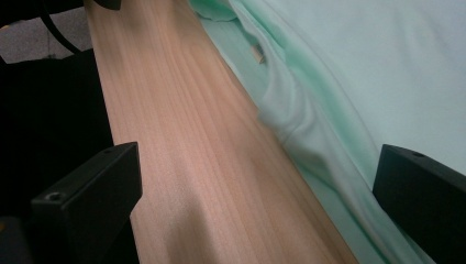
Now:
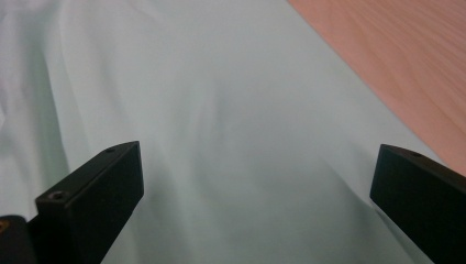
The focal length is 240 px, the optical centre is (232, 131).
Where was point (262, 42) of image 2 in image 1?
out of view
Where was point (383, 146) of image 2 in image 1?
on the gripper
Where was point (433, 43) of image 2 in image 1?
out of view
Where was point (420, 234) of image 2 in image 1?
on the gripper
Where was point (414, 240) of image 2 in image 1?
on the gripper
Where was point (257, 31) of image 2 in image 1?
out of view
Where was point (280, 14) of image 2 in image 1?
out of view
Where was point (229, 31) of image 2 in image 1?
out of view
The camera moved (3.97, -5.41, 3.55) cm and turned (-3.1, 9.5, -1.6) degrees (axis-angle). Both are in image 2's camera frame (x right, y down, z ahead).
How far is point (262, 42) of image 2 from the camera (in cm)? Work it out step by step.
In image 1: out of view, so can't triangulate
Depth ≈ 14.6 cm
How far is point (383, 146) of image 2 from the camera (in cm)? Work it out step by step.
In image 1: it moves with the camera, so can't triangulate
Depth ≈ 7.9 cm
